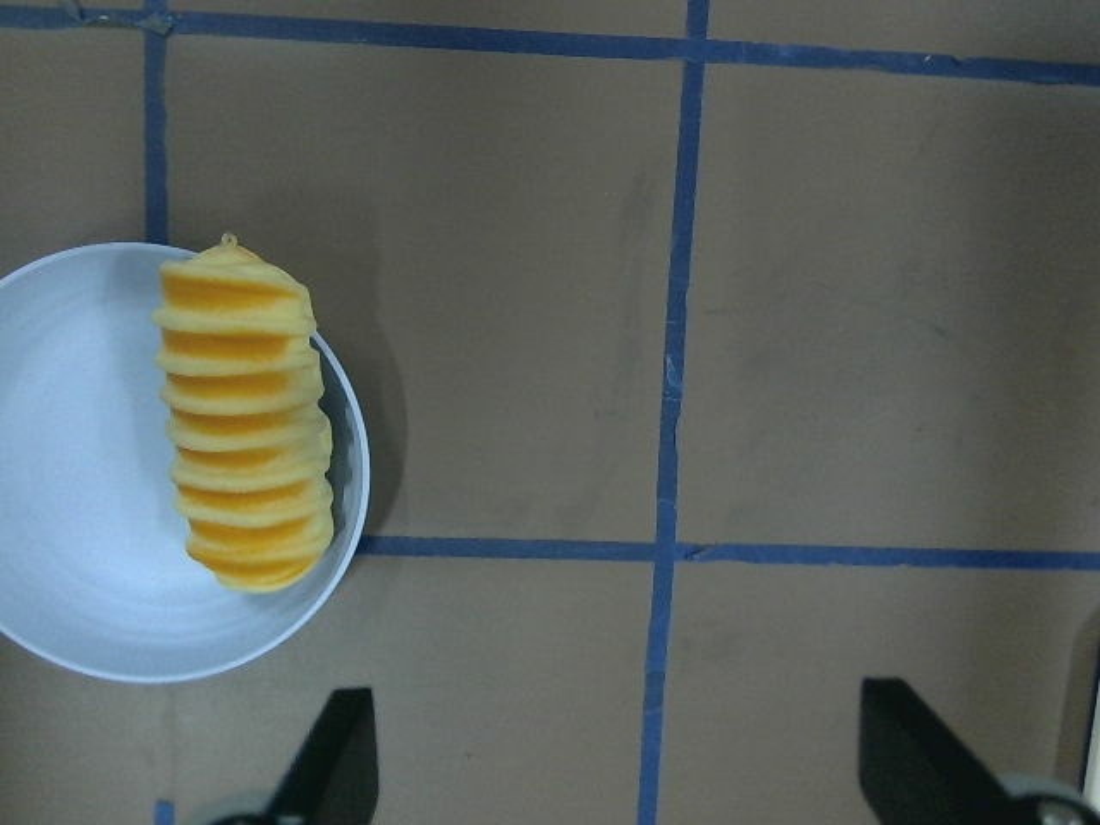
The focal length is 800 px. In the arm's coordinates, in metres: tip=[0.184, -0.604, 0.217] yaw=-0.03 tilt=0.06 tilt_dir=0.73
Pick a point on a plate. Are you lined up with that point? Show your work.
Plate: at (105, 593)
Where the gripper would land: (557, 498)
Error right in the picture: about -0.220 m
Error up in the picture: about -0.042 m
Picture right, in the arm's axes = (cos(yaw), sin(yaw)) = (cos(-0.03), sin(-0.03)) = (1.000, -0.030)
Picture up, in the arm's axes = (-sin(yaw), cos(yaw)) = (0.030, 1.000)
Move = error right * picture right + error up * picture up = -0.220 * (1.000, -0.030) + (-0.042) * (0.030, 1.000) = (-0.221, -0.035) m
New position = tip + move = (0.184, -0.604) + (-0.221, -0.035) = (-0.037, -0.639) m
Distance to move = sqrt((-0.221)^2 + (-0.035)^2) = 0.224 m
Lined up (within 0.02 m)? 0.224 >= 0.02, so no
